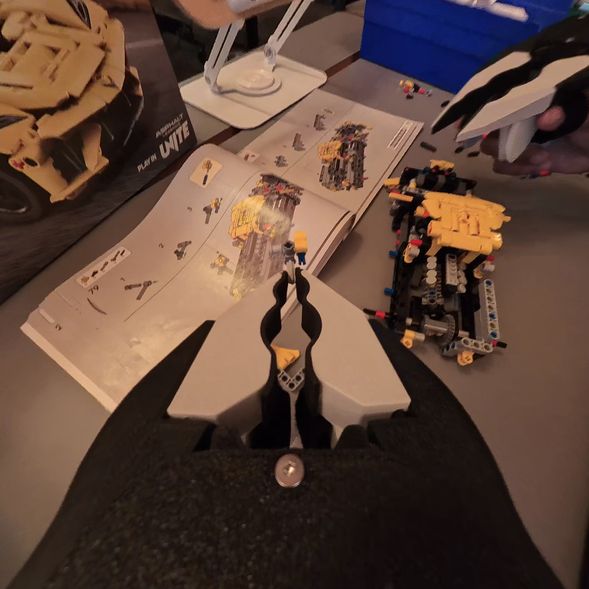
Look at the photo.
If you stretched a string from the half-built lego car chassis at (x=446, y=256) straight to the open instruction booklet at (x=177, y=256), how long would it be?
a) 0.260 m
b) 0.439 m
a)
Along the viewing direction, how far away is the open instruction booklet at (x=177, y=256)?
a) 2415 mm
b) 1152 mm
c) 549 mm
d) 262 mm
d)
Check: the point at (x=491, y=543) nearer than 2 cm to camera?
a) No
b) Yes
a)
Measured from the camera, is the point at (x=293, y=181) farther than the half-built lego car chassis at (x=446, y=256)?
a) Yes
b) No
a)
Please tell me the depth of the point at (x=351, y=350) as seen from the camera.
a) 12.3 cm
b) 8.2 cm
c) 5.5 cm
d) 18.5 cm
b)
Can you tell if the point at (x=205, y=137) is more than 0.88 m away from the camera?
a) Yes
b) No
b)
